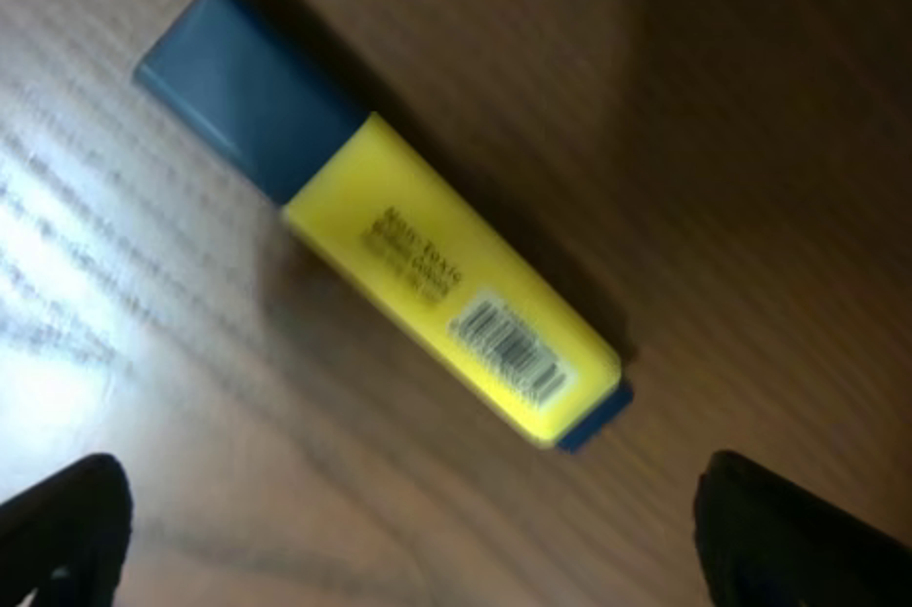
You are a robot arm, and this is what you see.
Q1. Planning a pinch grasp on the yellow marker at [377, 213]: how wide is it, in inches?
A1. around 1.0 in

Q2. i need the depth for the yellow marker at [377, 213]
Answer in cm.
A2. around 11.5 cm

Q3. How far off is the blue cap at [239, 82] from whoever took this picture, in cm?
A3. around 10.5 cm

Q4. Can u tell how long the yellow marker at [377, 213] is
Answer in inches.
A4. around 4.5 in

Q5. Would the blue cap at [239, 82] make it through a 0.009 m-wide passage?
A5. no

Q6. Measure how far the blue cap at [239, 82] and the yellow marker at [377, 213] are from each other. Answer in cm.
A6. around 3.2 cm

